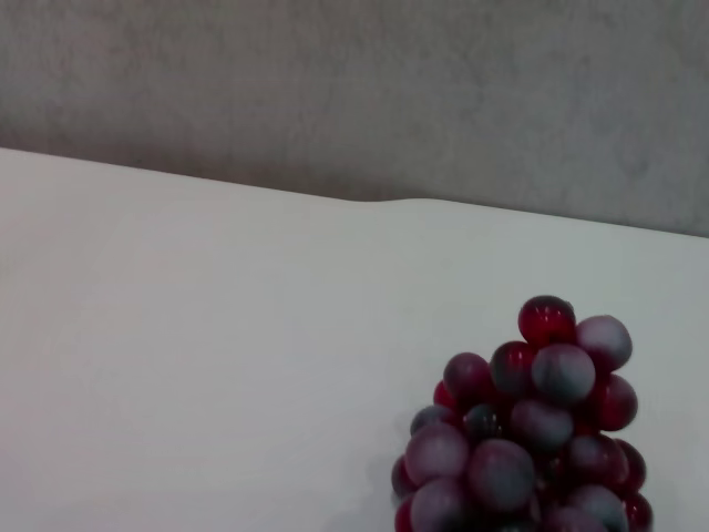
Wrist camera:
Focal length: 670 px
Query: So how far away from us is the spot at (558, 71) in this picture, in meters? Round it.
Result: Roughly 0.42 m
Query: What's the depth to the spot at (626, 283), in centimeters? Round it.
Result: Roughly 39 cm
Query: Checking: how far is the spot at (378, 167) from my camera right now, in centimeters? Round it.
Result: Roughly 48 cm
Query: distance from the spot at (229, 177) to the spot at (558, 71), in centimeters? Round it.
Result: Roughly 25 cm
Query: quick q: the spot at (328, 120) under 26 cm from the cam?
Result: No
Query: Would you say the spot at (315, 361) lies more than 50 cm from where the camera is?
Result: No
